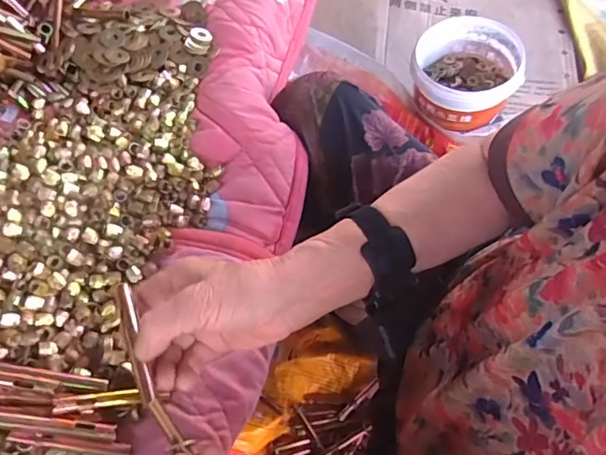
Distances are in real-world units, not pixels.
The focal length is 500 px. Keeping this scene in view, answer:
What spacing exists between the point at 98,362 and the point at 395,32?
3.865ft

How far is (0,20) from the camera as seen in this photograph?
54.6cm

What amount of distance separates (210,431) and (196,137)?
0.277 meters

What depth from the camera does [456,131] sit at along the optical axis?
40.80 inches

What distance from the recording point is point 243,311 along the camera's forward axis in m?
0.322

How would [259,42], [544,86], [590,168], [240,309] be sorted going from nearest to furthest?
[590,168]
[240,309]
[259,42]
[544,86]

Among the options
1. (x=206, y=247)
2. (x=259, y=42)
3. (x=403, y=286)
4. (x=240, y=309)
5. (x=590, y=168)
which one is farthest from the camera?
(x=259, y=42)

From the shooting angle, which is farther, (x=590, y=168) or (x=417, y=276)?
(x=417, y=276)

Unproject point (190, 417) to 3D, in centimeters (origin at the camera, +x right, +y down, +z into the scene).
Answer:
(-8.7, 14.7, 38.7)

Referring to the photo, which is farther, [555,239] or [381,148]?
[381,148]

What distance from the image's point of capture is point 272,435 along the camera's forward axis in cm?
84.0

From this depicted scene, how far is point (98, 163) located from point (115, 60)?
0.145 metres

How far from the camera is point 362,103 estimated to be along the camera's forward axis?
53.9cm

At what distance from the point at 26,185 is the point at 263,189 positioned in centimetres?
21.0

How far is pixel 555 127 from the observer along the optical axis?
0.318 m

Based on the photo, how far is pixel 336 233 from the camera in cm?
35.4

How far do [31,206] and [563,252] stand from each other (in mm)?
410

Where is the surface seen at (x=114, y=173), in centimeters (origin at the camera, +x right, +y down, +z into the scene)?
(-17.1, -4.9, 45.4)

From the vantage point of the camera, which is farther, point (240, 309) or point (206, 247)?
point (206, 247)

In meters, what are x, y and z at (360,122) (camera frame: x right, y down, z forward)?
(0.060, -0.111, 0.526)

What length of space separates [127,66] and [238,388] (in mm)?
358

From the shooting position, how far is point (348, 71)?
114.9 centimetres

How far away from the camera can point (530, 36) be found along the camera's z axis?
50.10 inches
